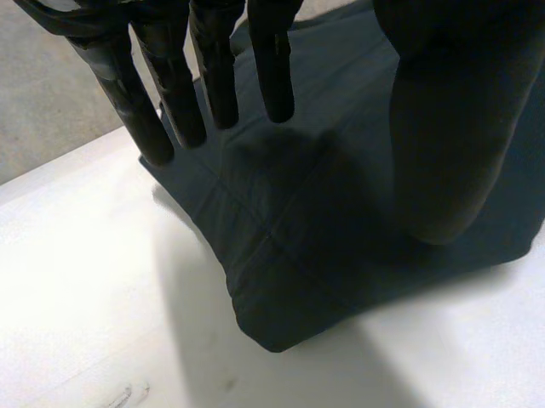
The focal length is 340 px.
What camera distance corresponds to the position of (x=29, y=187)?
0.527 meters

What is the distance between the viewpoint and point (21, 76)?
0.532m

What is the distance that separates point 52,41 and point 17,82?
0.285ft

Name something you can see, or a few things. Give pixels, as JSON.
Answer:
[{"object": "shorts", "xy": [341, 212]}]

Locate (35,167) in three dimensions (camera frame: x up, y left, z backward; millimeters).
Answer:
(70, 423, -589)

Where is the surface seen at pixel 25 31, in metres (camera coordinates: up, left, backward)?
(0.272, 0.381, -0.512)

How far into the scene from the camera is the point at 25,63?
52.8 cm

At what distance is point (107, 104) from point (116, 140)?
7.9cm

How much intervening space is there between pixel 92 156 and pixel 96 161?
0.028 metres

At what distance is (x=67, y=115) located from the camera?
1.900ft

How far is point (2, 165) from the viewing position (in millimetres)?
573

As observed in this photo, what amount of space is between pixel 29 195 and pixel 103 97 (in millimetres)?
210

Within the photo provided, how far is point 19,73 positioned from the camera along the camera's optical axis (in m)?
0.530

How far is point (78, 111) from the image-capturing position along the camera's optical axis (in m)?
0.584

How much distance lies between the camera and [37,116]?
1.846 ft
